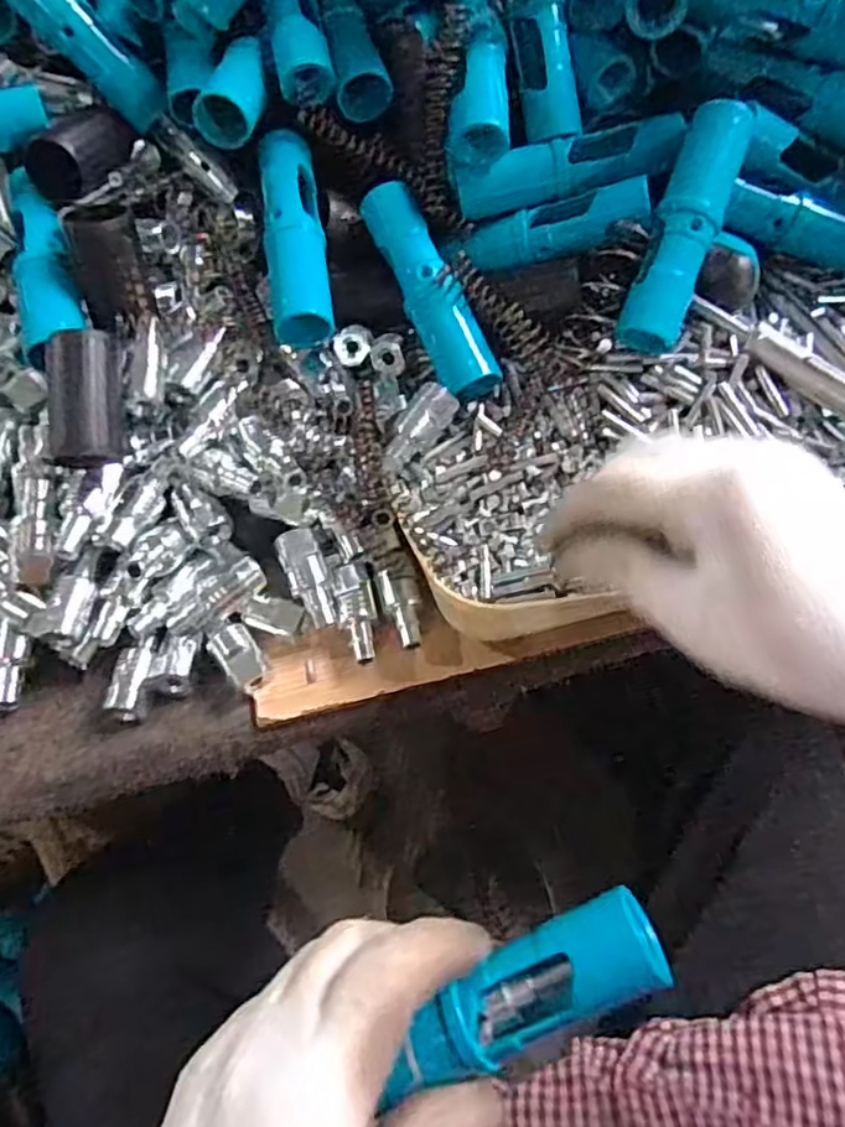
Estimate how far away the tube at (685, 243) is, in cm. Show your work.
Edges: (731, 99), (641, 352)
Physical span ≈ 12.9 cm
Span in pixels = √((731 - 641)² + (352 - 99)²) = 269 px
Focal length ≈ 760 px
Depth = focal length · physical span / span in pixels = 760 · 12.9 / 269 = 36.4 cm
